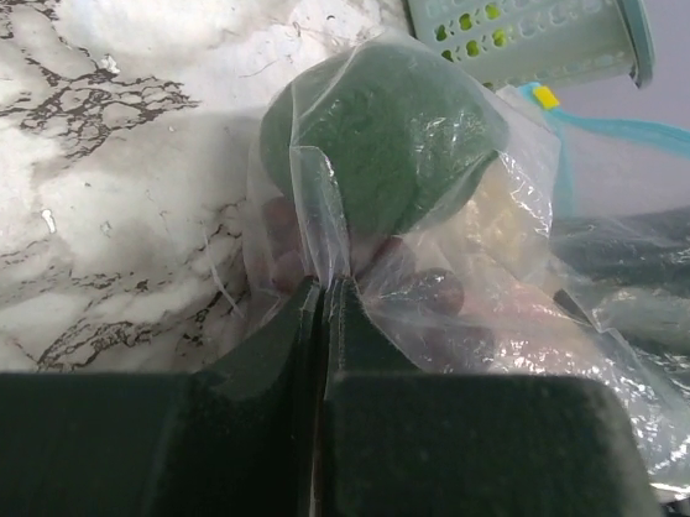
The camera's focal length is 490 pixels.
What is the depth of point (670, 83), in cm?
60.0
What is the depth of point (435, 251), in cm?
16.3
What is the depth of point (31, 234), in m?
0.13
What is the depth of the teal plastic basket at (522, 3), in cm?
37.6
